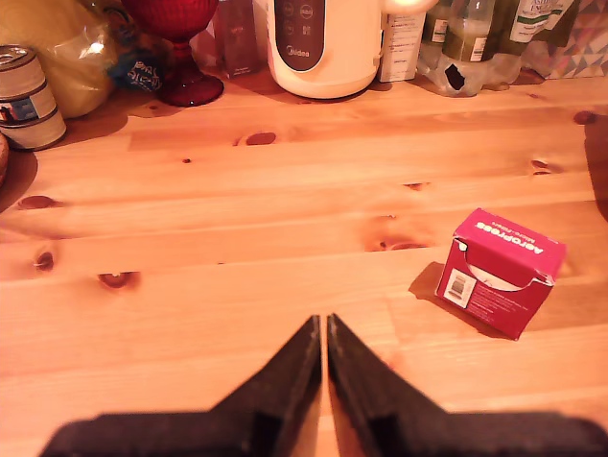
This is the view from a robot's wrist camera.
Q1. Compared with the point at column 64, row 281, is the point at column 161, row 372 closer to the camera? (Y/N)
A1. Y

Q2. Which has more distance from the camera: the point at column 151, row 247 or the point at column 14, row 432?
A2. the point at column 151, row 247

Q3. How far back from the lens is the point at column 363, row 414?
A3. 7 centimetres

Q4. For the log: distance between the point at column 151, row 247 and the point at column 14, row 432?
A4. 17 centimetres

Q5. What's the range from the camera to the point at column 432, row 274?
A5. 36 centimetres

